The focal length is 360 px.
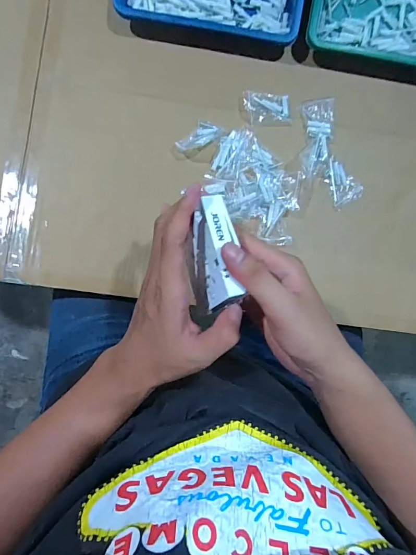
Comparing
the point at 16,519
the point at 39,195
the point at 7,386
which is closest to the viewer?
the point at 16,519

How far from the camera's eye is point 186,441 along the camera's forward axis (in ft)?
0.988

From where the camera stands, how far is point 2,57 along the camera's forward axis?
47.1cm

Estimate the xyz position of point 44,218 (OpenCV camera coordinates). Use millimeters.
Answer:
(-211, -76, 459)

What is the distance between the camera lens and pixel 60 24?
1.565 ft

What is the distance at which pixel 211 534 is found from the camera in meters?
0.223

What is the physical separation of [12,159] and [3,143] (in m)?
0.024

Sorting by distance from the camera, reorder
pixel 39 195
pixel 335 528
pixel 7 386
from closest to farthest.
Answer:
pixel 335 528
pixel 39 195
pixel 7 386

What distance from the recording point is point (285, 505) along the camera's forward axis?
10.06 inches

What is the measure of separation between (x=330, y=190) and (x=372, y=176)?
6.5 cm

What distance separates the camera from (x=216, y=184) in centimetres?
46.2

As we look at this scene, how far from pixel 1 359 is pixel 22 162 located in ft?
2.955

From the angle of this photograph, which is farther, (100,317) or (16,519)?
(100,317)

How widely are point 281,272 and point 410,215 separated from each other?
294mm

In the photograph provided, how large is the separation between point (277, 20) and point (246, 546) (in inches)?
22.38

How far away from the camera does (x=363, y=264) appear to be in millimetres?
484

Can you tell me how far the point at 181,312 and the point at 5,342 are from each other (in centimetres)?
108.0

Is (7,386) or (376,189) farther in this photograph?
(7,386)

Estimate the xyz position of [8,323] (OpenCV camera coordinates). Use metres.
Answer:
(-0.641, 0.148, 1.146)

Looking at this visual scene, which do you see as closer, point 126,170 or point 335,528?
point 335,528

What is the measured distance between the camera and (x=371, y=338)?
116.7cm

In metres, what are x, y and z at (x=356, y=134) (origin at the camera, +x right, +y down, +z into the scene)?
(0.205, -0.198, 0.493)

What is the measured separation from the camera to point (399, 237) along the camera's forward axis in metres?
0.482
